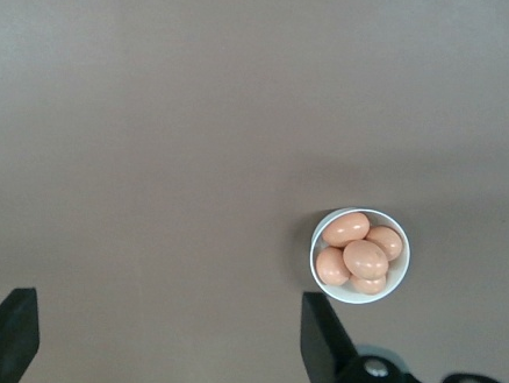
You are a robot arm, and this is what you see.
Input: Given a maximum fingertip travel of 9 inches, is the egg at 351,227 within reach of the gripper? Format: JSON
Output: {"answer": false}
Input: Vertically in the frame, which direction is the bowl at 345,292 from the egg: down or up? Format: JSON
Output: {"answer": "down"}
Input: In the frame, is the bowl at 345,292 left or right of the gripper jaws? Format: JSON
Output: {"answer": "right"}
